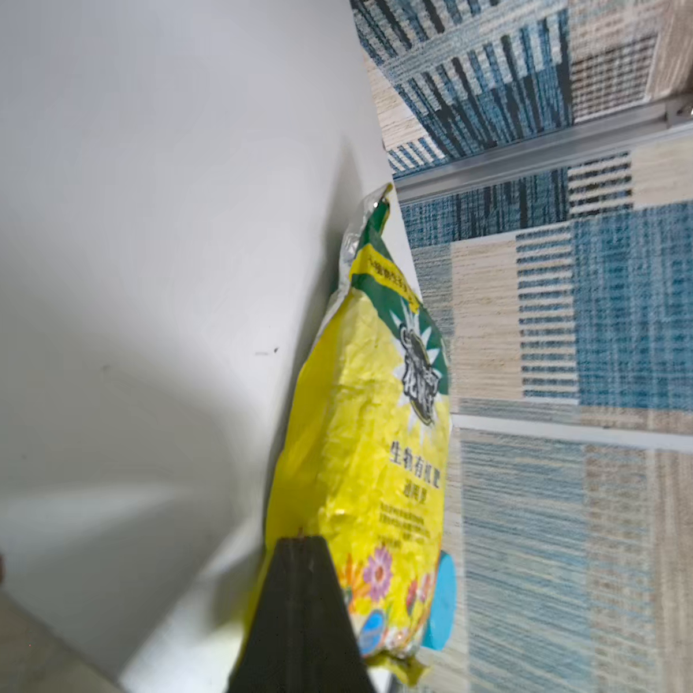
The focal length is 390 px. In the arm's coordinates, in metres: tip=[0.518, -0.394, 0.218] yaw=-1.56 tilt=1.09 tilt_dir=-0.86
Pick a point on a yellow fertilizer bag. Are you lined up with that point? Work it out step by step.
Yellow fertilizer bag: pixel (358, 480)
Spot straight below the gripper: (259, 543)
Error right in the picture ≈ 0.019 m
Error up in the picture ≈ 0.014 m
Picture right, in the arm's axes = (cos(yaw), sin(yaw)) = (cos(-1.56), sin(-1.56)) = (0.011, -1.000)
Picture up, in the arm's axes = (-sin(yaw), cos(yaw)) = (1.000, 0.011)
Move = error right * picture right + error up * picture up = 0.019 * (0.011, -1.000) + 0.014 * (1.000, 0.011) = (0.014, -0.019) m
Target = tip + move = (0.518, -0.394) + (0.014, -0.019) = (0.532, -0.413) m
Length of the move = sqrt(0.014^2 + (-0.019)^2) = 0.024 m
Lined up (within 0.02 m)? 0.024 >= 0.02, so no
